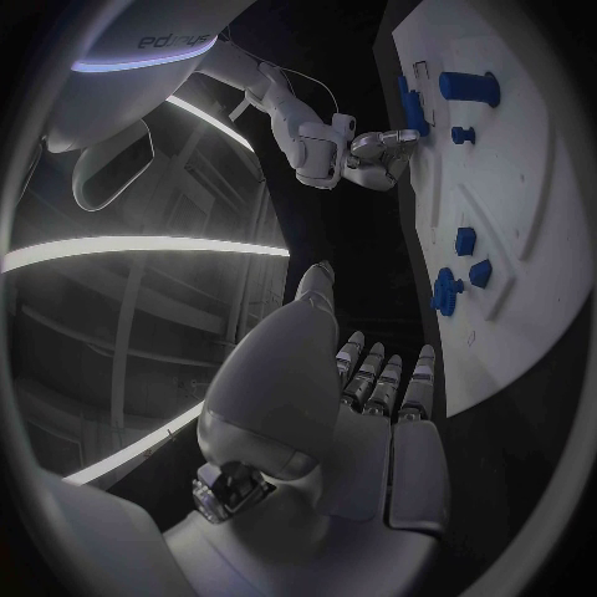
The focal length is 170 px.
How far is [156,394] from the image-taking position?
1547mm

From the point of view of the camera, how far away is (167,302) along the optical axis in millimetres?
1568

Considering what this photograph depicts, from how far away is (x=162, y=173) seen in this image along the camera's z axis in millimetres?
1342

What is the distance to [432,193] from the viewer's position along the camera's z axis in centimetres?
18.9

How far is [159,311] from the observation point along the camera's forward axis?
4.881ft

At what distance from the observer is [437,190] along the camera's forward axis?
18.2 centimetres
